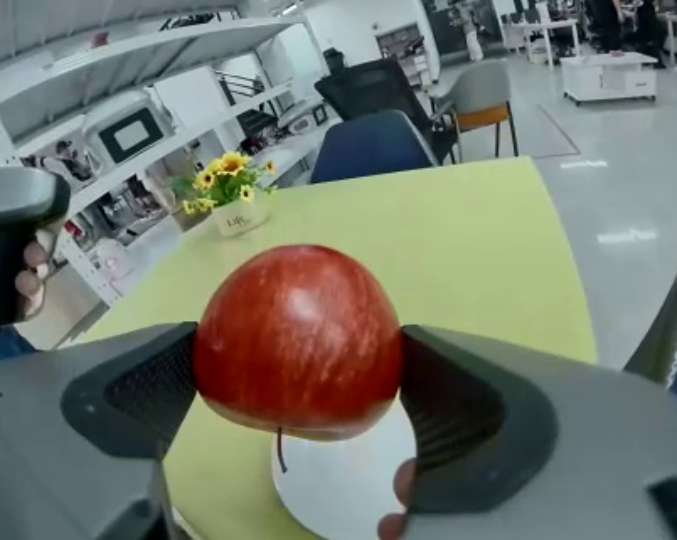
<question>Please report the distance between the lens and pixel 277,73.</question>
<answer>1.693 meters</answer>
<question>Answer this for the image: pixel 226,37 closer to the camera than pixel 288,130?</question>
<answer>Yes</answer>
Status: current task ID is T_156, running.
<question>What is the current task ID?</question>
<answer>The current task ID is T_156.</answer>
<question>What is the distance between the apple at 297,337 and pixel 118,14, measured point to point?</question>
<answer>1.860 meters</answer>
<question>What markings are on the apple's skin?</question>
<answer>Faint pale streaks</answer>
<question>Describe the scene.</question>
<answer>A gripper with dark padded jaws holds a red apple upside down over a white plate on a yellow-green table. A small pot of yellow flowers sits at the table's far side, with chairs just beyond it. Shelves line the left, and an open workspace with a pale floor stretches into the background.</answer>
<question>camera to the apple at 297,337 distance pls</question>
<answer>0.070 meters</answer>
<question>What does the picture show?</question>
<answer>A gripper is holding a red apple above a white plate on a yellow-green table in an indoor workspace.</answer>
